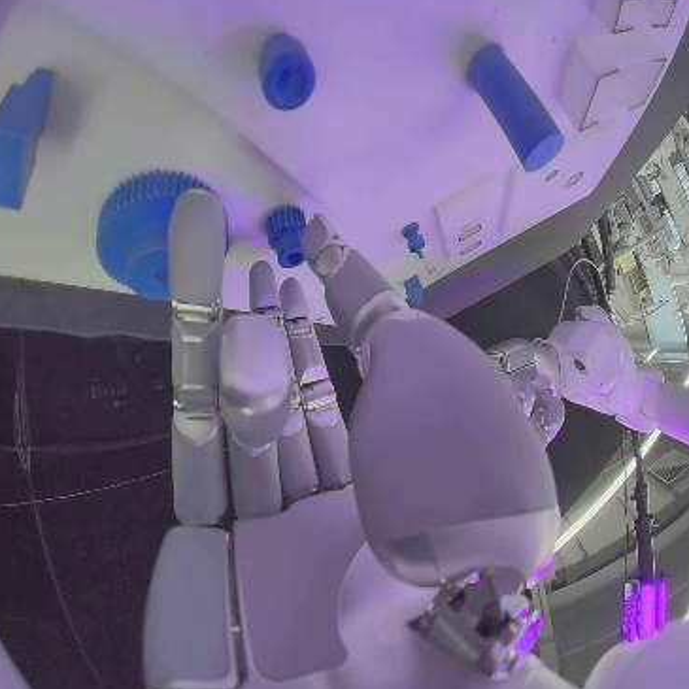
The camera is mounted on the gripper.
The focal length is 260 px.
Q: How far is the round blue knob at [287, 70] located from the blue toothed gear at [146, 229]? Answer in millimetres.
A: My estimate is 76 mm.
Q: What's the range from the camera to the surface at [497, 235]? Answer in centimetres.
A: 24.0 cm.
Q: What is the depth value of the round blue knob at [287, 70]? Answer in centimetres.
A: Close to 4.4 cm.
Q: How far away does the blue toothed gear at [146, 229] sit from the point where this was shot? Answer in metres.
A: About 0.080 m from the camera.
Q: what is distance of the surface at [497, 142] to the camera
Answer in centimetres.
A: 11.4 cm or so.
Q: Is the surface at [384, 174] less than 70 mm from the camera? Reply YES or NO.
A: NO
